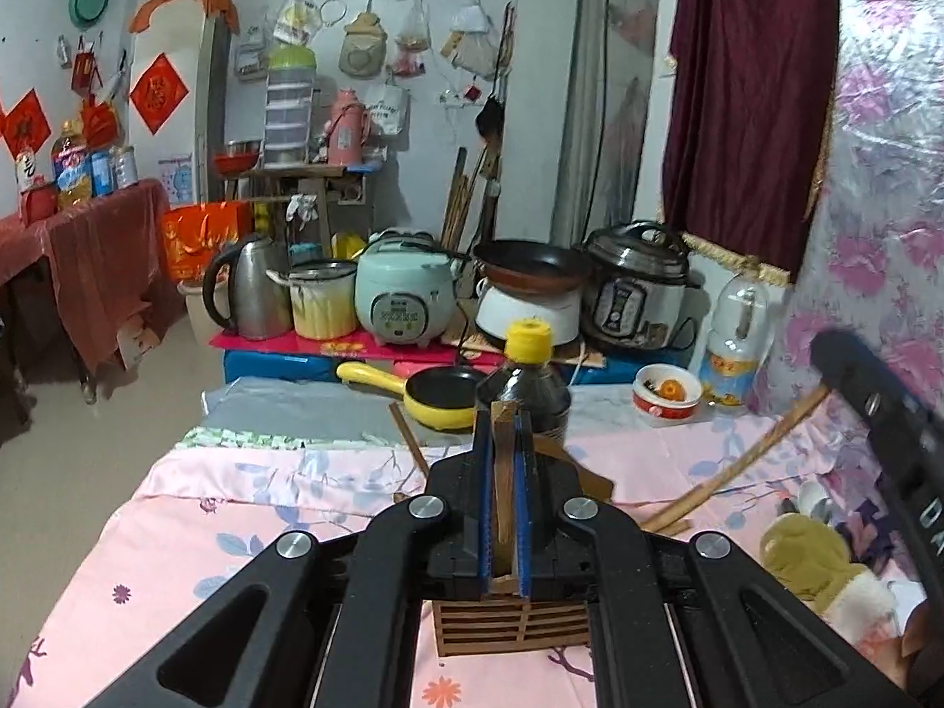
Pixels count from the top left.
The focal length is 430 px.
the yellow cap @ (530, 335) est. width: 3.3 cm
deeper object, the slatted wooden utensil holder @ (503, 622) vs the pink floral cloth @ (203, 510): the pink floral cloth
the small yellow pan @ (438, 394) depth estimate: 65.2 cm
